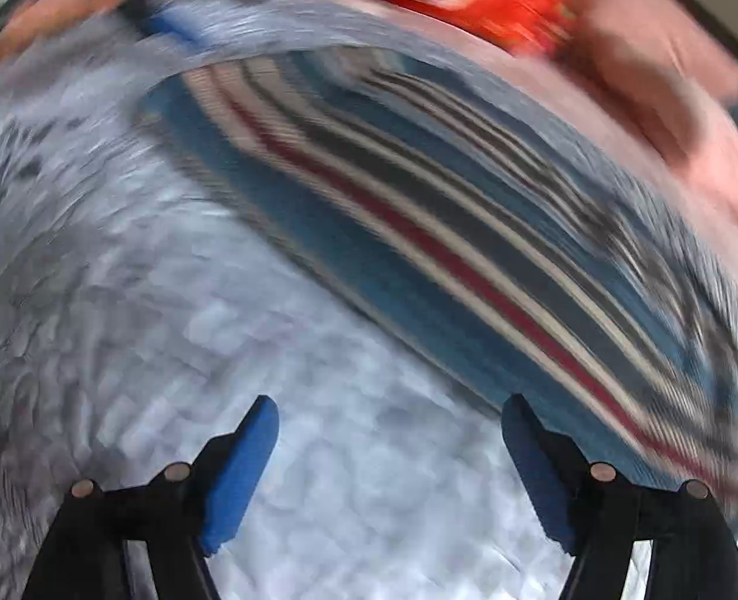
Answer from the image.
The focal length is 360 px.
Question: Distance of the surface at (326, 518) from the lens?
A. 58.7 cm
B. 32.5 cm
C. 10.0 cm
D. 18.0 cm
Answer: C

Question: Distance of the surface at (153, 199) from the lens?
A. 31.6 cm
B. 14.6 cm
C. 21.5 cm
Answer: B

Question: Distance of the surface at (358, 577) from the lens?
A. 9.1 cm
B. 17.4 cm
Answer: A

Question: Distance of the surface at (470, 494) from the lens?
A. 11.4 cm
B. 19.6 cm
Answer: A

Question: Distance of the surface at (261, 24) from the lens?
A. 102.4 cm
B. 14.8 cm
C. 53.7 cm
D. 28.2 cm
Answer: D

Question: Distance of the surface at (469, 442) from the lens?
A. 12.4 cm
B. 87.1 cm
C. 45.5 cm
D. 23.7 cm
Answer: A

